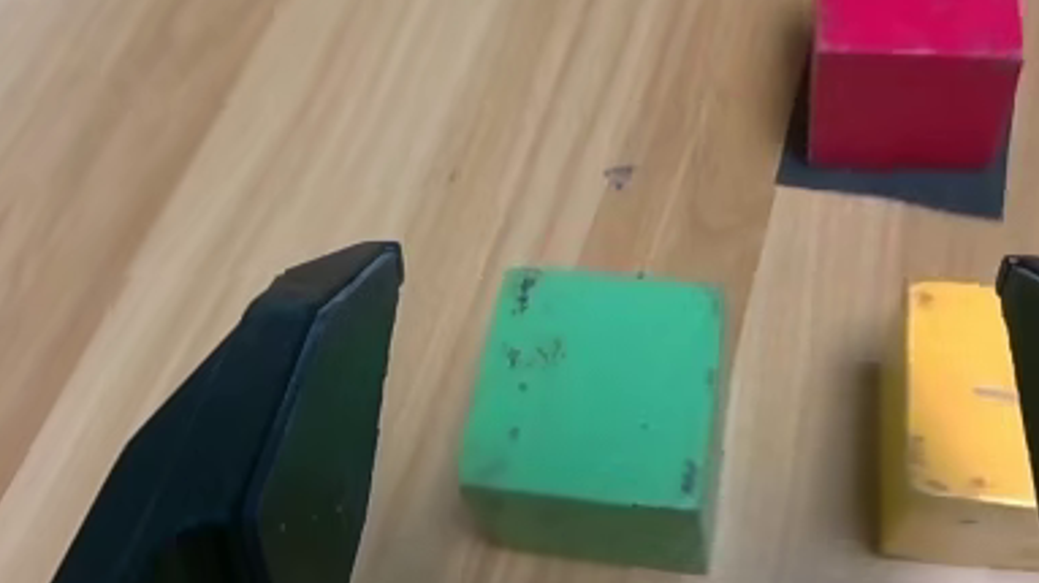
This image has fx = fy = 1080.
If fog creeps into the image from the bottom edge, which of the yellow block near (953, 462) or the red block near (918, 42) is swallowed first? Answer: The yellow block
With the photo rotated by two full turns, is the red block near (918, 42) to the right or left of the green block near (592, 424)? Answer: Right
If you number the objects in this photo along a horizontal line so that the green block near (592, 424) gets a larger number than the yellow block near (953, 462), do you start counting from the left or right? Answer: Right
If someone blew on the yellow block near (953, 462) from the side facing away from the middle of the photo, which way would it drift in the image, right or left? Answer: Left
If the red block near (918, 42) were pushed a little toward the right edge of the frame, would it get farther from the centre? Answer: Yes
